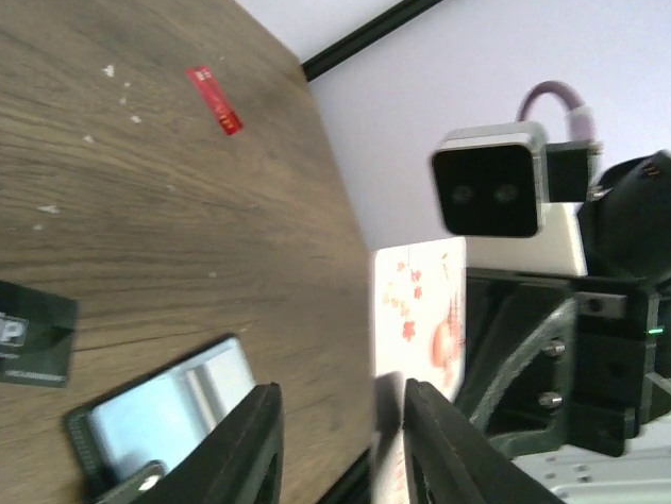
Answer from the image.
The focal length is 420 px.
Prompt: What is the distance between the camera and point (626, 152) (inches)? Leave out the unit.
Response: 26.2

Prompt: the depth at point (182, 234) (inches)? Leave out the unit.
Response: 14.3

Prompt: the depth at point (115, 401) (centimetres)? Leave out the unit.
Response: 24.5

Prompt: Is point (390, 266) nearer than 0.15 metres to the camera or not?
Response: yes

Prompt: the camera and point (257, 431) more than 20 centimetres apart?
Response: no

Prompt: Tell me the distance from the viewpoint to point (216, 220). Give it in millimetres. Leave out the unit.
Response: 413

